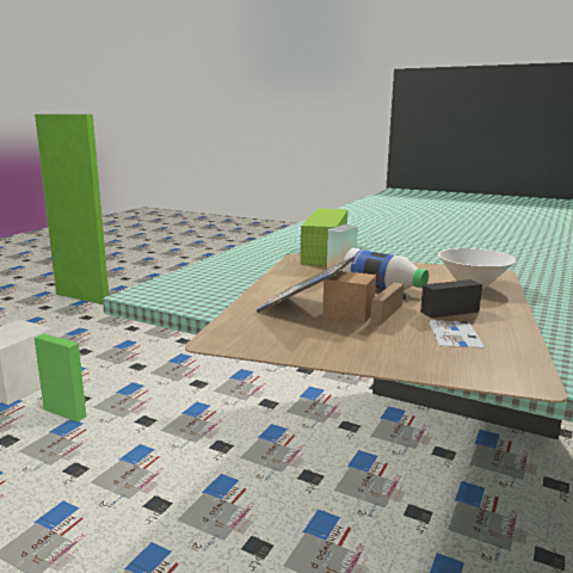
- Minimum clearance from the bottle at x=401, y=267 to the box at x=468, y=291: 5.2 cm
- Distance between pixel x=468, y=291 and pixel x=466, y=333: 8.5 cm
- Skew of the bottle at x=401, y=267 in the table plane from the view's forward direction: 53 degrees
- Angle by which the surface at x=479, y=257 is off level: 53 degrees
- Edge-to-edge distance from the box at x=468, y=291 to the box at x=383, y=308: 3.1 cm
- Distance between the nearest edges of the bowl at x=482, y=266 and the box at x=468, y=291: 5.5 cm
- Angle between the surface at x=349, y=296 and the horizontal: 90 degrees
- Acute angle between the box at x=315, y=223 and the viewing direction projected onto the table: 12 degrees
